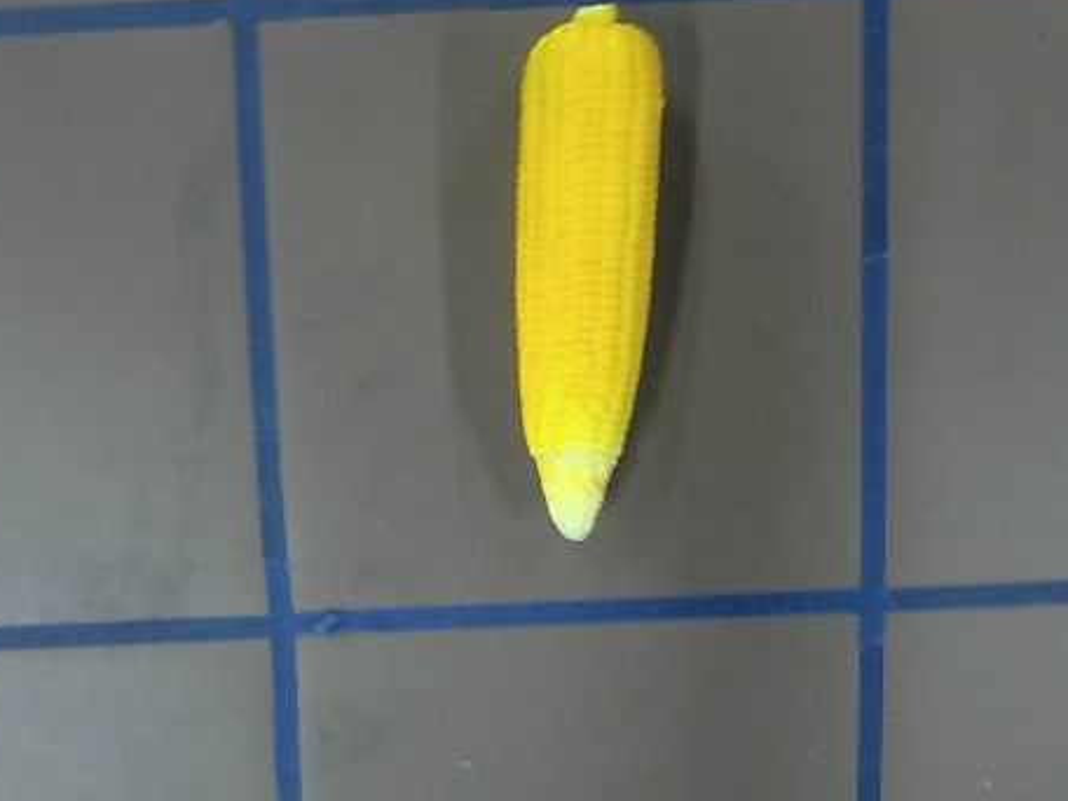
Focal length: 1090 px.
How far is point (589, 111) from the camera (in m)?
0.37
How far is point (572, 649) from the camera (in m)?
0.44
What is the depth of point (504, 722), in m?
0.45
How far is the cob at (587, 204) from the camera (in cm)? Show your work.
True size ≈ 18.8 cm
Opposite edges: (574, 540), (595, 6)
Size in pixels = √((595 − 574)² + (540 − 6)²) = 534 px
Distance from the camera = focal length × true size ÷ size in pixels = 1090 × 18.8 ÷ 534 = 38.4 cm
